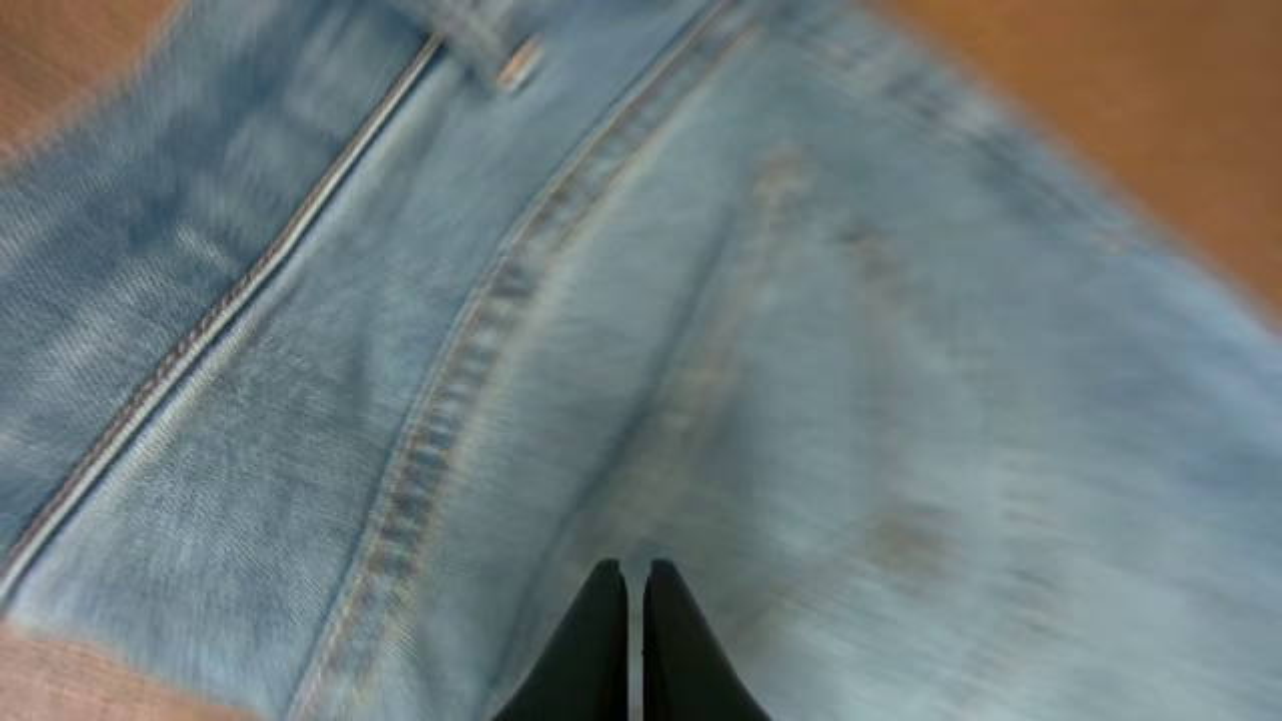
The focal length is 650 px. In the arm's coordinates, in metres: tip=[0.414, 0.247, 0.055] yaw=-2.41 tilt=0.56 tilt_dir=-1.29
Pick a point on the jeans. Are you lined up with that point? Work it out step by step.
Jeans: at (706, 303)
Going straight down, the gripper lands at: (567, 510)
Gap right in the image ≈ 0.036 m
Gap up in the image ≈ 0.052 m
Image right, in the arm's axes = (cos(yaw), sin(yaw)) = (cos(-2.41), sin(-2.41)) = (-0.744, -0.668)
Image up, in the arm's axes = (-sin(yaw), cos(yaw)) = (0.668, -0.744)
Move = gap right × image right + gap up × image up = 0.036 × (-0.744, -0.668) + 0.052 × (0.668, -0.744) = (0.008, -0.063) m
New position = tip + move = (0.414, 0.247) + (0.008, -0.063) = (0.422, 0.184) m
Length of the move = √(0.008² + (-0.063)²) = 0.064 m
Lined up (within 0.02 m)? 0.064 ≥ 0.02, so no
